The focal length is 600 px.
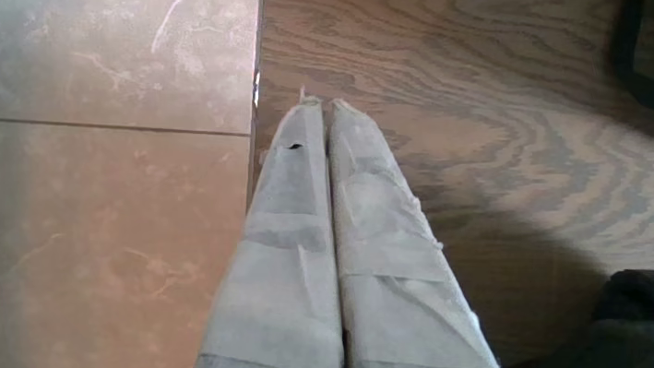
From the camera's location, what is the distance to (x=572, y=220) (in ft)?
2.021

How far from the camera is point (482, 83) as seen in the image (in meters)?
0.594

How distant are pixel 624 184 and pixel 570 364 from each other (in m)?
0.261

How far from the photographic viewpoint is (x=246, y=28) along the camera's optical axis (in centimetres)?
57.3

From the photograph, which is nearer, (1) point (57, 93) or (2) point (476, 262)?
(1) point (57, 93)

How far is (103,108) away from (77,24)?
0.289ft

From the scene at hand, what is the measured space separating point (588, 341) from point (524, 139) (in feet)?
0.769

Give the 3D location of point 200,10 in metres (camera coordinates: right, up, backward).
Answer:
(-0.125, 0.172, -0.567)

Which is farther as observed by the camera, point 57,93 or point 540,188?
point 540,188

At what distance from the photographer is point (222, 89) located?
577 mm

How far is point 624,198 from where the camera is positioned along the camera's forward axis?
0.616 metres

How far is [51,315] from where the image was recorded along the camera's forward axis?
1.932 ft

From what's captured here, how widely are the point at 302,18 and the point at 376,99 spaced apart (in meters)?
0.109

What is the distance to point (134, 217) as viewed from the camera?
58.3cm

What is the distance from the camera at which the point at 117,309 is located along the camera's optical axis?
592 mm

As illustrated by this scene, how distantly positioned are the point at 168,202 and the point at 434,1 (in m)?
0.332

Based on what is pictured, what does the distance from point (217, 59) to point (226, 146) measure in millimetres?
87

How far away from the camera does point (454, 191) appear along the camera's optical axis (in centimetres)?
60.5

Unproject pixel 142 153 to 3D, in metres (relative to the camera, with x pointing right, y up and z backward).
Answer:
(-0.185, 0.031, -0.577)

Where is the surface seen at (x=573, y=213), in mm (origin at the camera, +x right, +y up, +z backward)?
(245, -29, -615)
